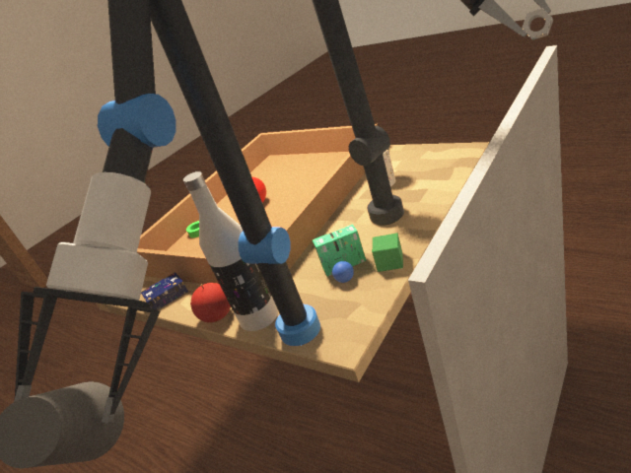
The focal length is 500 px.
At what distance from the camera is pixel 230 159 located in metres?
0.669

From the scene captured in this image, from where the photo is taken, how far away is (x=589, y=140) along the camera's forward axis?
2.589m

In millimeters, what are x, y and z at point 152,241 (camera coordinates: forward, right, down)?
(1212, -396, 13)

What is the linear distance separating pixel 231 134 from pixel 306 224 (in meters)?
0.436

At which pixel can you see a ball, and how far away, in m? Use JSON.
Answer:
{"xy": [342, 272], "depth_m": 0.917}

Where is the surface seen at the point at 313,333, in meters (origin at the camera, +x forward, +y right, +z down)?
(0.831, -0.004, 0.162)

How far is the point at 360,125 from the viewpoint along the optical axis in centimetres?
95.8

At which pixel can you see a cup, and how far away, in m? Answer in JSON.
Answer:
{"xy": [58, 427], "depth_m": 0.403}

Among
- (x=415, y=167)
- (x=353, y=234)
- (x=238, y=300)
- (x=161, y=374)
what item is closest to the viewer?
(x=238, y=300)

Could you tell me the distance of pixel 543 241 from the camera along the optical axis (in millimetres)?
1089

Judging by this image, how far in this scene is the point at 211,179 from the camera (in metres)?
1.371

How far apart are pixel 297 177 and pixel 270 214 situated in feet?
0.593

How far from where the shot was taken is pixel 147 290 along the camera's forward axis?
106.7 cm

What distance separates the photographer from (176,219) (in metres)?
1.274

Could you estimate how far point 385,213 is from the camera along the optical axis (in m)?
1.042

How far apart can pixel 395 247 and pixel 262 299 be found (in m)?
0.256

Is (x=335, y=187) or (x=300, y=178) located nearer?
(x=335, y=187)

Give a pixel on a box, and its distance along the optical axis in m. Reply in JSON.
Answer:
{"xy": [165, 292], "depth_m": 1.043}

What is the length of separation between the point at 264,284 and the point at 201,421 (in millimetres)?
1119

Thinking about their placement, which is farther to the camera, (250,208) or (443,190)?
(443,190)
